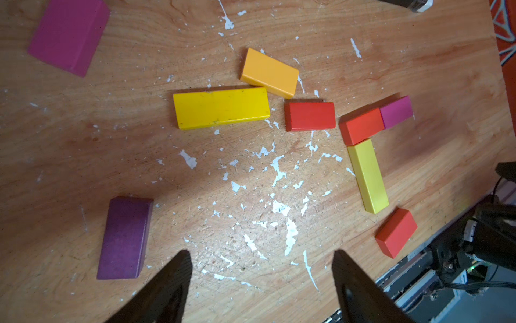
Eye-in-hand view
What is the distance between the camera and the magenta block @ 69,37, in cm? Digits only. -> 13.7
What is the distance between the camera and the purple block @ 124,237, in cm? Digits only. -> 14.7
What is the distance between the camera and the orange block @ 269,73, in cm? Digits only. -> 18.9
What is the distance between the camera and the red block @ 309,116, in cm? Digits only. -> 20.4
What is the distance between the camera and the long yellow block @ 221,108, in cm? Digits only. -> 17.3
